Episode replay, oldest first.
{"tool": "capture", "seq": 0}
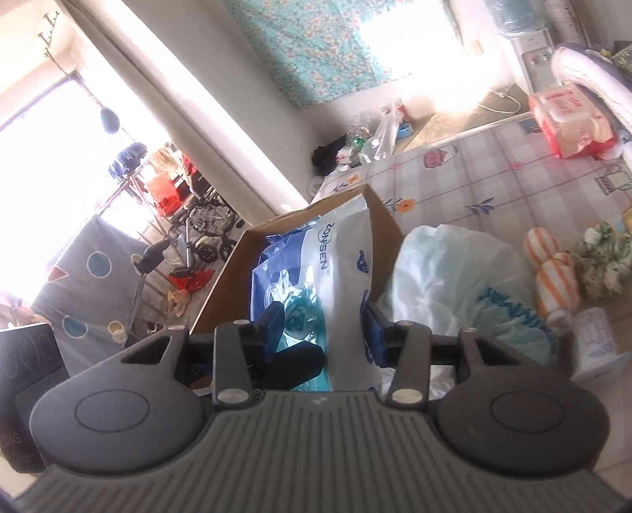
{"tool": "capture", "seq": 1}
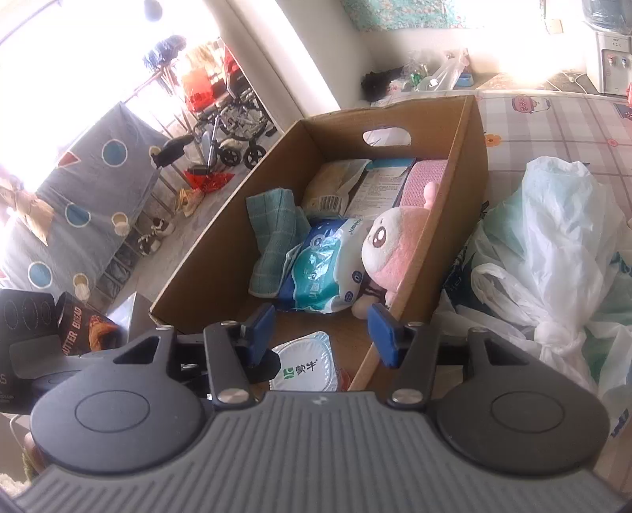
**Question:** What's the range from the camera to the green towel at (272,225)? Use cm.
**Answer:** Maybe 39.7 cm.

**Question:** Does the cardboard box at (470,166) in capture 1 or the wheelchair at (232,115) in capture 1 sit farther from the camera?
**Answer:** The wheelchair is further.

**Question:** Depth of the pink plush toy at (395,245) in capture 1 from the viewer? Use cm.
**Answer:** It's roughly 26.3 cm from the lens.

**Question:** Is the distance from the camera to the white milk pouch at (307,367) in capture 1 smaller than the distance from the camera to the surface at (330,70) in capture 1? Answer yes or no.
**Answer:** yes

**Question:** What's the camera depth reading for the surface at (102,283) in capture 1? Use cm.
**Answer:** Roughly 188.1 cm.

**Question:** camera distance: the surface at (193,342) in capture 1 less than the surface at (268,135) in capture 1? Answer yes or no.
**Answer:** yes

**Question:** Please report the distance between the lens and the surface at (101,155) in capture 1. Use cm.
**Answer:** Somewhere near 172.2 cm.

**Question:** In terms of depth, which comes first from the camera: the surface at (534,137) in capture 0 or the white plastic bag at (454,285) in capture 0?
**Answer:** It looks like the white plastic bag at (454,285) in capture 0 is nearer.

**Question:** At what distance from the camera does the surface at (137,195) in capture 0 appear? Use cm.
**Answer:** Its depth is about 226.6 cm.

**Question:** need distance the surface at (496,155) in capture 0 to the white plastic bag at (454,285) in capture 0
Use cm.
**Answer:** Roughly 34.4 cm.

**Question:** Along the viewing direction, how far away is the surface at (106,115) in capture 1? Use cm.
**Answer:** It's roughly 169.2 cm from the lens.

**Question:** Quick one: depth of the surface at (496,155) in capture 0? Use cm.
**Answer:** Maybe 44.1 cm.

